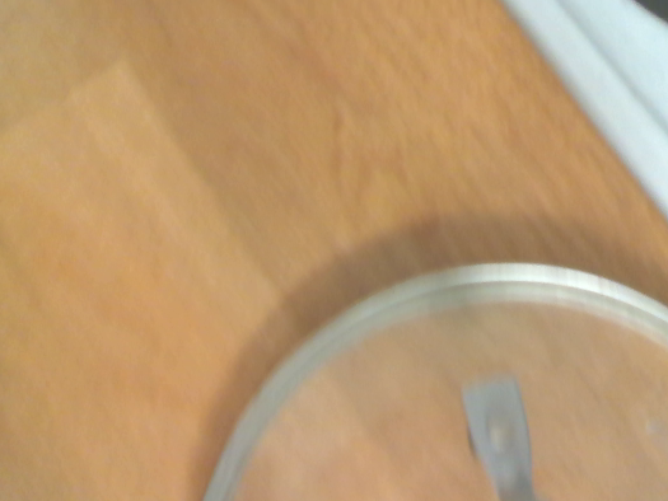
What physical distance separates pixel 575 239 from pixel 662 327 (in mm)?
33

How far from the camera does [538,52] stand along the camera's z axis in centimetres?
22.9

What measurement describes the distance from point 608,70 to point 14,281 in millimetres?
180

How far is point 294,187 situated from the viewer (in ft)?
0.72

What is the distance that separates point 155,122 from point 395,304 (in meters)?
0.09

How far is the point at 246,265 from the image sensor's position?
0.705ft

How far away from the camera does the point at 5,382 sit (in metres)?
0.21

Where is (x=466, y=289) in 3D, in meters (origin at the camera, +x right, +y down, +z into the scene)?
(0.036, 0.011, 0.209)

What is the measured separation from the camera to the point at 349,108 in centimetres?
22.4

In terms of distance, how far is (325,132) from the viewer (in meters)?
0.22

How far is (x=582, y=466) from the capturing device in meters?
0.20

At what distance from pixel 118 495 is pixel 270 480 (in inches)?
1.55

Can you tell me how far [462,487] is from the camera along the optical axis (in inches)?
7.84

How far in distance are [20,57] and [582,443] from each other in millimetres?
188

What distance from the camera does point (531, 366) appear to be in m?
0.20

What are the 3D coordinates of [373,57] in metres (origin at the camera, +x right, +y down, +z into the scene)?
(0.012, -0.057, 0.228)

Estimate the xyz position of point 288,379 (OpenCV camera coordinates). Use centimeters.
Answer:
(-1.2, 3.4, 20.5)

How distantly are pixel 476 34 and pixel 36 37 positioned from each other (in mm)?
127
